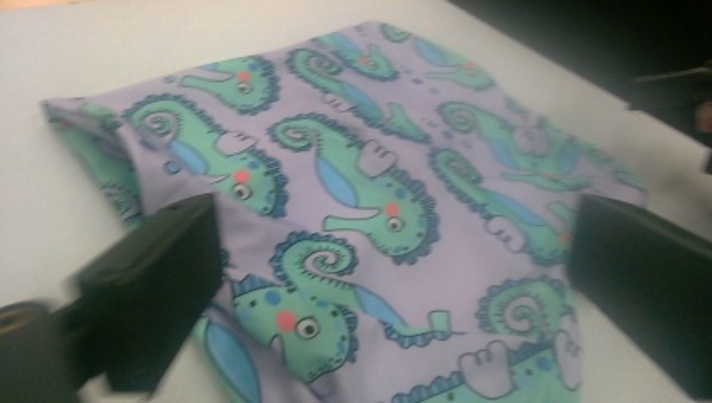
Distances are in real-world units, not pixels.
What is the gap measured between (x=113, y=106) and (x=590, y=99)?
436mm

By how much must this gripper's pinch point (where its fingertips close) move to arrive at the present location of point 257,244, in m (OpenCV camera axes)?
(-0.055, 0.018, 0.057)

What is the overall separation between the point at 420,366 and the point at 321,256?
6.9 cm

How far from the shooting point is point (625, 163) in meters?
0.321

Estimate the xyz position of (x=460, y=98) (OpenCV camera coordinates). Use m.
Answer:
(0.088, -0.086, 0.304)

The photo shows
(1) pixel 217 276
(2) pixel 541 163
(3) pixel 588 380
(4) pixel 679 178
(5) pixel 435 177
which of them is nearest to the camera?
(1) pixel 217 276

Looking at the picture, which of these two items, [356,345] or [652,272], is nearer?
[652,272]

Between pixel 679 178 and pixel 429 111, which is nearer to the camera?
pixel 429 111

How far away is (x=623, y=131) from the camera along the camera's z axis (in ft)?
1.177

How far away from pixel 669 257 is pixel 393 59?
11.82 inches

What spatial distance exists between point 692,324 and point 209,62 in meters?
0.300

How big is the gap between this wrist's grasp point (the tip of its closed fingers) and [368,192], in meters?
0.105

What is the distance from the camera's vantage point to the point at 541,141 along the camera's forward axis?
28.0cm

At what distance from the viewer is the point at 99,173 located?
18.5 centimetres

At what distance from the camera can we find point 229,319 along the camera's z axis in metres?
0.152

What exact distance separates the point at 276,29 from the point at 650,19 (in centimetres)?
40.5

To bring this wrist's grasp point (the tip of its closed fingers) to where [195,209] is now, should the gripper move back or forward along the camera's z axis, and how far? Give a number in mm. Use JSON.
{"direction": "back", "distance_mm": 29}

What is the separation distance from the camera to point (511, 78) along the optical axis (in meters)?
0.380

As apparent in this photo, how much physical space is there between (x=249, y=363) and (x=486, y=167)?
18.8cm

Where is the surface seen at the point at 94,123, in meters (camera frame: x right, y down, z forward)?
(-0.134, -0.040, 0.186)

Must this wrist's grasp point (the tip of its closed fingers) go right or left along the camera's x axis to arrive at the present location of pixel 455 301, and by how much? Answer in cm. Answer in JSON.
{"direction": "right", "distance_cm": 4.1}

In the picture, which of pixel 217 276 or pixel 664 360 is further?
pixel 217 276

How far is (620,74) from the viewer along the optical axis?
1.408 feet

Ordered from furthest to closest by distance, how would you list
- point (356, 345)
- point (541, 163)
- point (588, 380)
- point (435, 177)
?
1. point (541, 163)
2. point (435, 177)
3. point (588, 380)
4. point (356, 345)

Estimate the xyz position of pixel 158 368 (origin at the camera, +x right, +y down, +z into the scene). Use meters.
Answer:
(-0.036, 0.031, 0.066)

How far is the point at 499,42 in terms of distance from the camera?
43.3cm

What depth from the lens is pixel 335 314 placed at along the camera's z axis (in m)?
0.160
